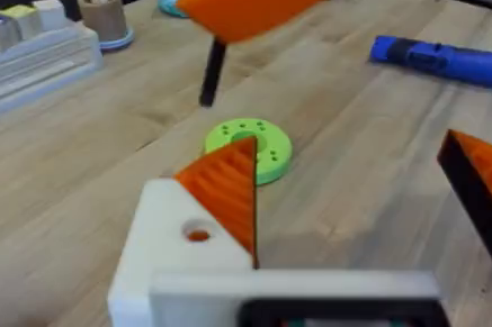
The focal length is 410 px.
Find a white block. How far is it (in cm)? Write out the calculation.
Position in the image: (51, 8)
Edge pixels: (46, 0), (54, 28)
Apparent size = √((54 - 46)² + (28 - 0)²) = 29 px
True size ≈ 3.6 cm
Depth = focal length · true size / apparent size = 410 · 3.6 / 29 = 50.9 cm
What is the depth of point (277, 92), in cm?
53.1
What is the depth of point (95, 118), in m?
0.47
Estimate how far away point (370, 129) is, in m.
0.48
